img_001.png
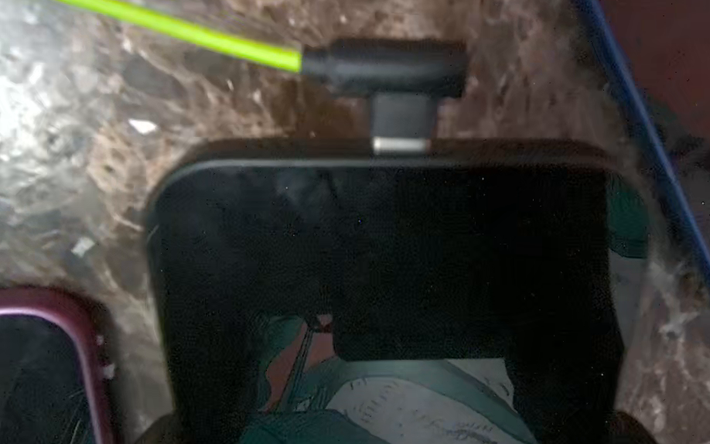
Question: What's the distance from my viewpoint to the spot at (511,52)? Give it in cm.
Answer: about 11.0cm

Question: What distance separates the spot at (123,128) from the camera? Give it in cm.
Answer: about 10.3cm

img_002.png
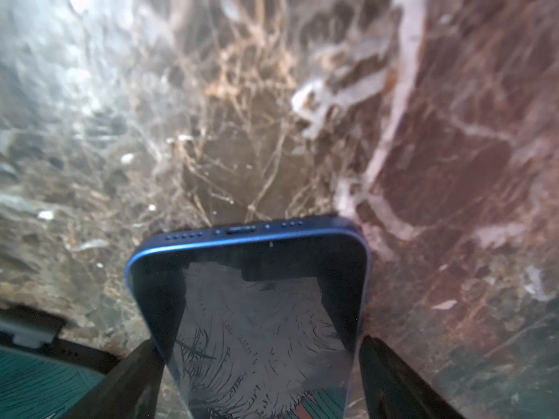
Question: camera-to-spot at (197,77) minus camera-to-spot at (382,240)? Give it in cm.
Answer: about -2.7cm

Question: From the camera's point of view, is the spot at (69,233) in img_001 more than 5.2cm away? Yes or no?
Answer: yes

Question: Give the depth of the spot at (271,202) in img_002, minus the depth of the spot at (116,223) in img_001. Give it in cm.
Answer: -4.6cm

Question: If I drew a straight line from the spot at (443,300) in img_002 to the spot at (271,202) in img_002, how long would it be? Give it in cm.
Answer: about 7.6cm

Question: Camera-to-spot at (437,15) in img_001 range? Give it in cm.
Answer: about 10.3cm

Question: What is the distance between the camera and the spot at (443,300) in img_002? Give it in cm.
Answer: about 9.3cm

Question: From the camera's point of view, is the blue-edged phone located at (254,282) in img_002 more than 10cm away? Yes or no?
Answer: no

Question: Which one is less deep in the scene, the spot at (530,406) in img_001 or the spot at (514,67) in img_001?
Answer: the spot at (530,406) in img_001

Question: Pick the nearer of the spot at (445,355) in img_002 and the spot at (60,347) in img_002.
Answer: the spot at (60,347) in img_002

